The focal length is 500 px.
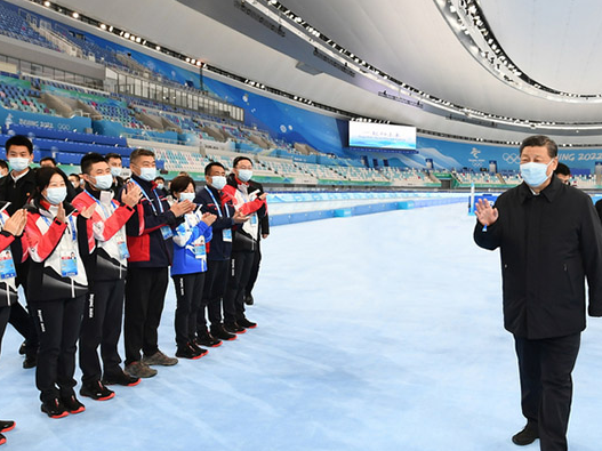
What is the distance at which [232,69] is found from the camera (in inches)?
1238

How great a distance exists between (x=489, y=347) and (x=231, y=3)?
20240 millimetres

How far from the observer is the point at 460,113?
160 ft

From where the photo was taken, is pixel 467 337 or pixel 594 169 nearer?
pixel 467 337

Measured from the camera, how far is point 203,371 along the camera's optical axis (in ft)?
13.1

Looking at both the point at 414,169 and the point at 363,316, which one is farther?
the point at 414,169

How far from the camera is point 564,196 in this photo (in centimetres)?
235

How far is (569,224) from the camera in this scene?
7.52ft

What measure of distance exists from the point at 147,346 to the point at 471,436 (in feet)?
8.47

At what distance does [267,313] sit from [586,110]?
50.3 meters

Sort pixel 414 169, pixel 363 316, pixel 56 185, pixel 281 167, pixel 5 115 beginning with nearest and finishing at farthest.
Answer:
1. pixel 56 185
2. pixel 363 316
3. pixel 5 115
4. pixel 281 167
5. pixel 414 169

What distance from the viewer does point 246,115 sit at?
3414cm

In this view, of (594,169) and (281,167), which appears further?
(594,169)

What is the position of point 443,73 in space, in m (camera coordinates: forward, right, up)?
(33.20, 9.64, 10.23)

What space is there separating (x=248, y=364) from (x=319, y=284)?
10.7 ft

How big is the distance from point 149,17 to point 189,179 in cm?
2356

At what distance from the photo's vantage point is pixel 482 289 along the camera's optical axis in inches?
271

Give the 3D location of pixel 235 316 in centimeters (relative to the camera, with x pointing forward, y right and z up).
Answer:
(511, -64, -91)

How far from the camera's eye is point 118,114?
2452 centimetres

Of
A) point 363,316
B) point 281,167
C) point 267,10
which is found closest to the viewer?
point 363,316

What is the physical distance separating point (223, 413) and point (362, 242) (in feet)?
30.9

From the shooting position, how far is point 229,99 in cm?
3274

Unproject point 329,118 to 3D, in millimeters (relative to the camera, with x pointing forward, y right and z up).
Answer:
(42419, 2475, 9064)
